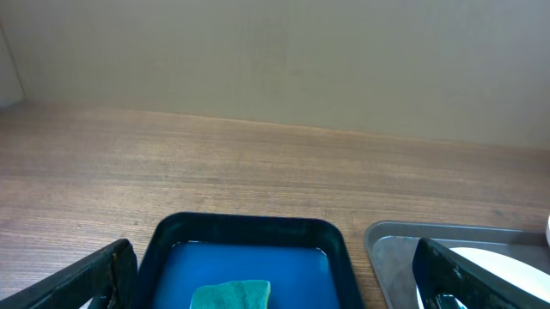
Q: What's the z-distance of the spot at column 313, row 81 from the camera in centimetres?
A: around 57.7 cm
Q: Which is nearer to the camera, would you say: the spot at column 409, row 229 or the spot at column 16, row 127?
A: the spot at column 409, row 229
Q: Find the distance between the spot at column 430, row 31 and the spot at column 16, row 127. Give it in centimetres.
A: around 78.9 cm
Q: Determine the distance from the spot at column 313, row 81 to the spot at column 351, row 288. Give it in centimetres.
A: around 42.7 cm
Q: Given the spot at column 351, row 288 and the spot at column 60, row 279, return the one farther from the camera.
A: the spot at column 351, row 288
